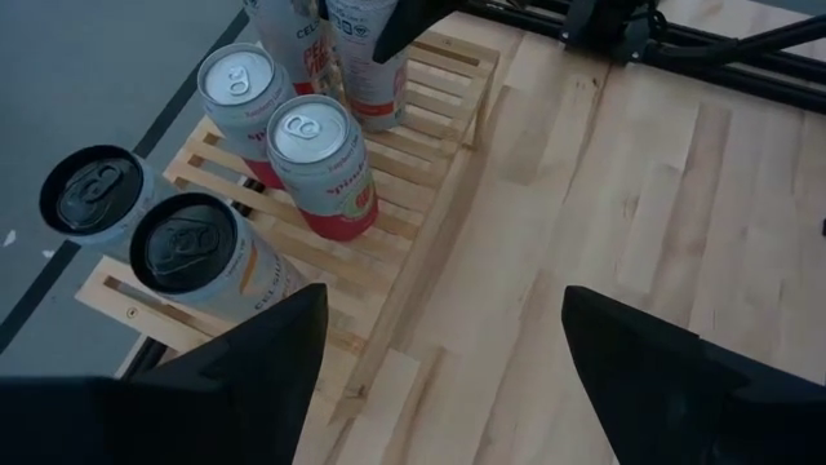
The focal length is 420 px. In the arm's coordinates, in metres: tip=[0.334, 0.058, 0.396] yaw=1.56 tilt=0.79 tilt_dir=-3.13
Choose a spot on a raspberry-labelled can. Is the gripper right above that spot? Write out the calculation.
Raspberry-labelled can: pixel (314, 131)
Where the gripper would land: (437, 403)
Error right in the picture ~ -0.078 m
Error up in the picture ~ 0.146 m
Picture right, in the arm's axes = (cos(yaw), sin(yaw)) = (cos(1.56), sin(1.56)) = (0.011, 1.000)
Picture up, in the arm's axes = (-sin(yaw), cos(yaw)) = (-1.000, 0.011)
Move = error right * picture right + error up * picture up = -0.078 * (0.011, 1.000) + 0.146 * (-1.000, 0.011) = (-0.147, -0.076) m
New position = tip + move = (0.334, 0.058) + (-0.147, -0.076) = (0.187, -0.018) m
Distance to move = sqrt((-0.147)**2 + (-0.076)**2) = 0.165 m
Lined up (within 0.02 m)? 0.165 >= 0.02, so no
